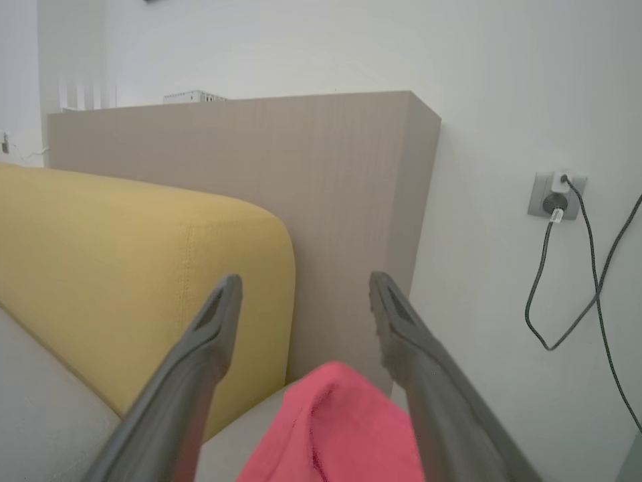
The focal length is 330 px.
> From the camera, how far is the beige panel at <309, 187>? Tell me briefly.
Around 68.9 centimetres.
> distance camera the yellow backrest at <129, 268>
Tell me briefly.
It's 49.6 centimetres away.
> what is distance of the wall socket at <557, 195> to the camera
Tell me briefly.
Somewhere near 66.8 centimetres.
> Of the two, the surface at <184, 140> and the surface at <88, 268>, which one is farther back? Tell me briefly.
The surface at <184, 140> lies farther out.
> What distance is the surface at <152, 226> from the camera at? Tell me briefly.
Approximately 50.6 centimetres.
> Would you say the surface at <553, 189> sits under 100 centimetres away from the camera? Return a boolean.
true
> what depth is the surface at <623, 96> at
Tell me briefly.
It's roughly 62.3 centimetres from the lens.
